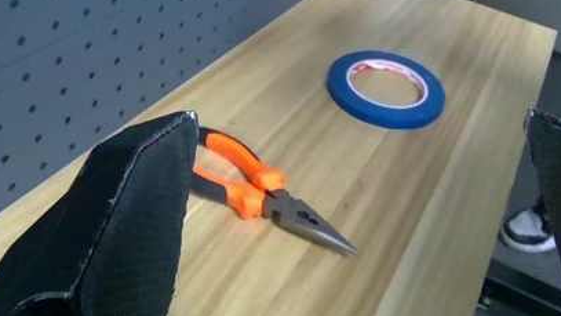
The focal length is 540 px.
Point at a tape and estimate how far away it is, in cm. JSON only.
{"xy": [412, 116], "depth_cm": 47.8}
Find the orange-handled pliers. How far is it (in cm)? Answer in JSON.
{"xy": [262, 196], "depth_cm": 37.2}
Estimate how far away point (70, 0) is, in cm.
33.1
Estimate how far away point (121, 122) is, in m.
0.42
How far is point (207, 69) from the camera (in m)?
0.50
